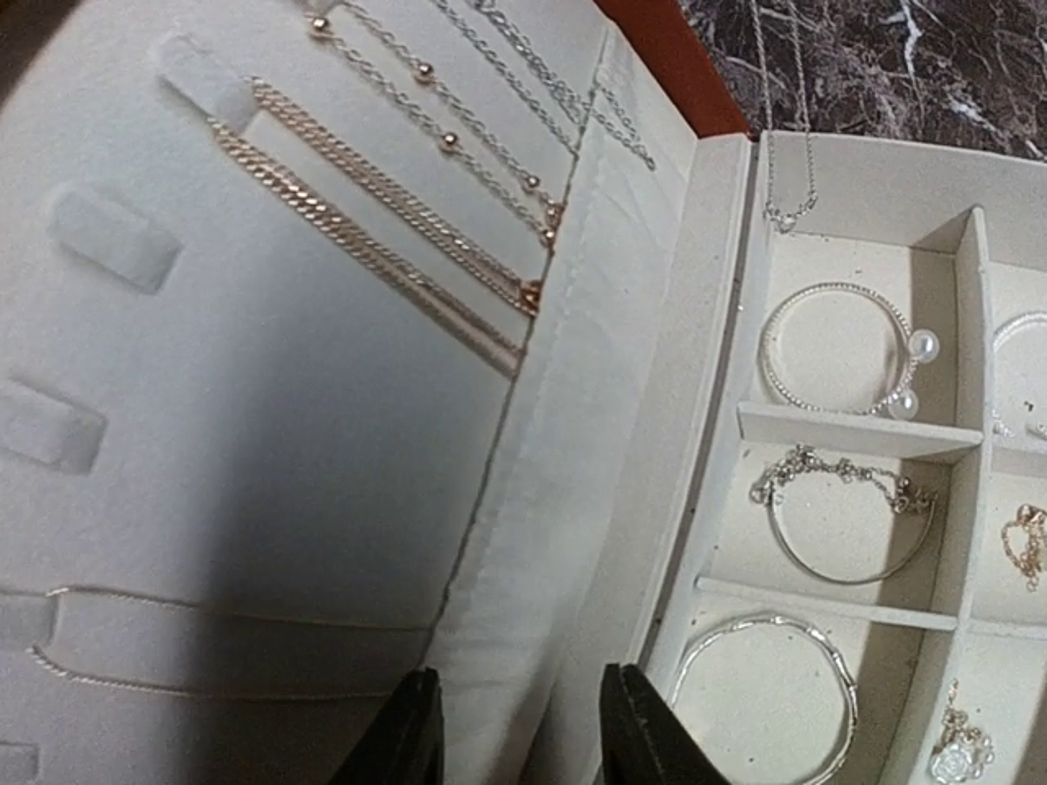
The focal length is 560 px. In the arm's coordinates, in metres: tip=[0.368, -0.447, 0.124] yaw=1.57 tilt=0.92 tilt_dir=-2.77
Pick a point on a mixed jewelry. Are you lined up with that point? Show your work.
Mixed jewelry: at (907, 499)
Going straight down, the gripper lands at: (598, 671)
Error right in the picture ≈ 0.096 m
Error up in the picture ≈ 0.040 m
Picture right, in the arm's axes = (cos(yaw), sin(yaw)) = (cos(1.57), sin(1.57)) = (0.001, 1.000)
Picture up, in the arm's axes = (-sin(yaw), cos(yaw)) = (-1.000, 0.001)
Move = error right × picture right + error up × picture up = 0.096 × (0.001, 1.000) + 0.040 × (-1.000, 0.001) = (-0.040, 0.096) m
Goal = tip + move = (0.368, -0.447) + (-0.040, 0.096) = (0.328, -0.351) m
Length of the move = √((-0.040)² + 0.096²) = 0.104 m
Lined up (within 0.02 m)? 0.104 ≥ 0.02, so no
